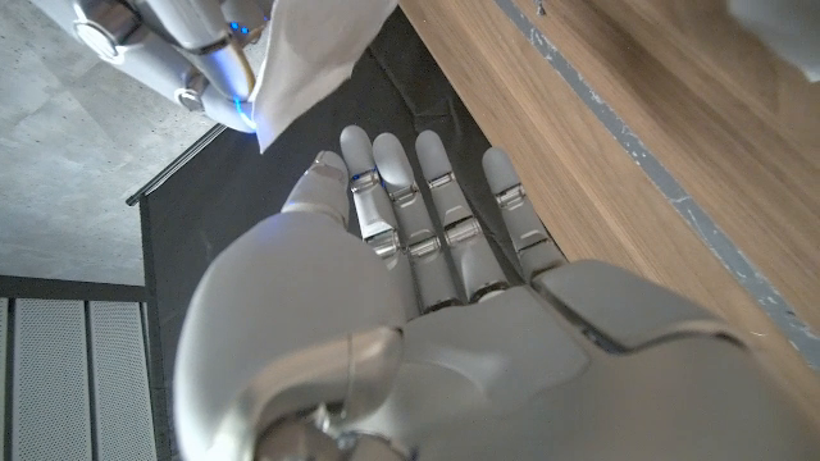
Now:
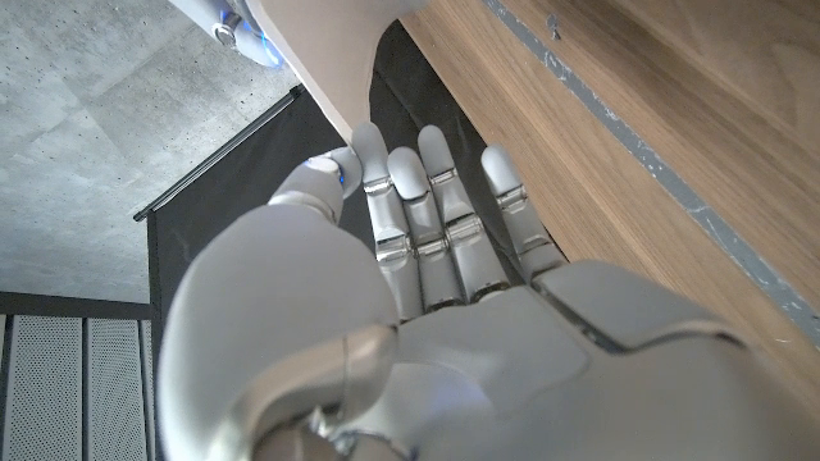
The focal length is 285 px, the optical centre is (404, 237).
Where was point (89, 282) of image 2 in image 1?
[87, 266]
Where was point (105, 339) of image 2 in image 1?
[108, 321]
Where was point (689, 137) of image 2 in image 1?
[672, 123]
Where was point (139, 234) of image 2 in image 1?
[133, 219]
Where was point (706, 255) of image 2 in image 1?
[687, 246]
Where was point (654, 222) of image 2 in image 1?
[637, 210]
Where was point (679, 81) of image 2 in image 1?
[662, 62]
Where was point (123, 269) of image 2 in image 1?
[121, 253]
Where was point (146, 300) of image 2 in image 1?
[143, 283]
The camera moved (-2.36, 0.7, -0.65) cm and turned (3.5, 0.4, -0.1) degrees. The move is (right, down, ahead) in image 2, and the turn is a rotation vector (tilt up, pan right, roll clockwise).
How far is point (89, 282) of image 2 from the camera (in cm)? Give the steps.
Same point in image 1: (87, 266)
Lens distortion: small
Corrected for the turn = (87, 266) rotated by (-3.5, -0.4, 0.1) degrees = (80, 283)
Parallax in x = 80 - 89 = -9 px, too small to triangulate
Depth by eye ~ 110.8 cm
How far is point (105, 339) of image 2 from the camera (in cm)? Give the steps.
Same point in image 1: (108, 321)
Lens distortion: small, but non-square pixels can throw off triangulation
Depth by eye ~ 117.1 cm
